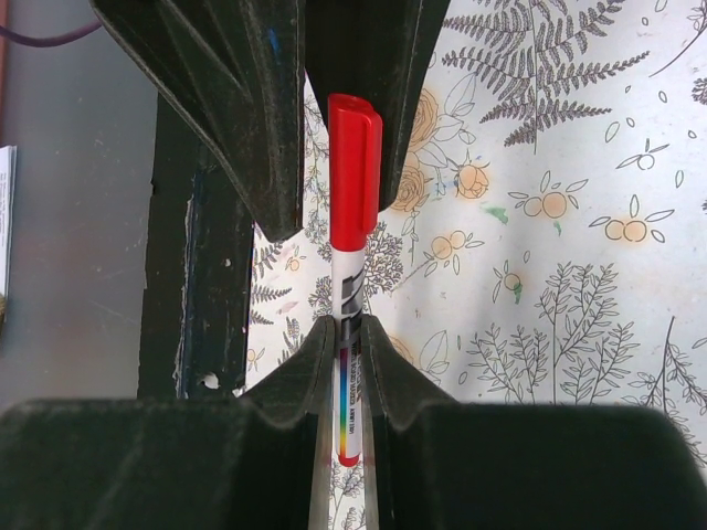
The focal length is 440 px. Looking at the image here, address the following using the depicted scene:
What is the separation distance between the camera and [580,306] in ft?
0.671

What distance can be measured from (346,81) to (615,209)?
14.7 cm

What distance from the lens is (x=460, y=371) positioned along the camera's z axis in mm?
232

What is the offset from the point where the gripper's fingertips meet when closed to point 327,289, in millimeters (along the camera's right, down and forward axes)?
(-15, -6, 128)

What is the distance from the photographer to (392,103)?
0.379 feet

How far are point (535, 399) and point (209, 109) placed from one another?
19.3cm

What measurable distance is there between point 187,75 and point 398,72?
0.177 feet

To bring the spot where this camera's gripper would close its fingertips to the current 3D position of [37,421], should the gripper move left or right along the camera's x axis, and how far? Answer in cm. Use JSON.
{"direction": "left", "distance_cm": 2.3}

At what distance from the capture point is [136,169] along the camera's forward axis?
1.276 ft

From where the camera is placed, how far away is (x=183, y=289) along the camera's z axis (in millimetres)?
346

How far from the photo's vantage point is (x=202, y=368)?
33.4 centimetres

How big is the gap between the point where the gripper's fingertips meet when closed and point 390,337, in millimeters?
109

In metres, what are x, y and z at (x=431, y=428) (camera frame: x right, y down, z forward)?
(0.006, 0.013, 0.034)

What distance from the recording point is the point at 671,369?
18.6 centimetres

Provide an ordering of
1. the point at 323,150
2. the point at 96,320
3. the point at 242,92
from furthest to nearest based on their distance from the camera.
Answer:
the point at 96,320, the point at 323,150, the point at 242,92

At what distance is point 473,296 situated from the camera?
230 millimetres

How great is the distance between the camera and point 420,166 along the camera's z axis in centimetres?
25.0

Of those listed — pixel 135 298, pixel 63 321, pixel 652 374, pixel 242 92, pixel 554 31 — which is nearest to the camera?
pixel 242 92

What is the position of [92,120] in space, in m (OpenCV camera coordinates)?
(-0.264, -0.150, 0.433)

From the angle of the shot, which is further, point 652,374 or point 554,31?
point 554,31

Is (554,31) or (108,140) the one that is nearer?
(554,31)

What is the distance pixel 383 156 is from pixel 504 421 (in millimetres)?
101

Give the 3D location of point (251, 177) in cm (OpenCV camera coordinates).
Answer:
(-2.6, -2.4, 11.2)

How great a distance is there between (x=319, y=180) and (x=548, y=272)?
0.150 metres

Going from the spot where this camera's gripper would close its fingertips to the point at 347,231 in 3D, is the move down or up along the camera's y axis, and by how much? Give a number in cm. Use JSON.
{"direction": "up", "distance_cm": 3.0}

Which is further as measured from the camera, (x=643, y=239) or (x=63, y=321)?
(x=63, y=321)

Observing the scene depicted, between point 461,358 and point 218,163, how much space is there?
0.232m
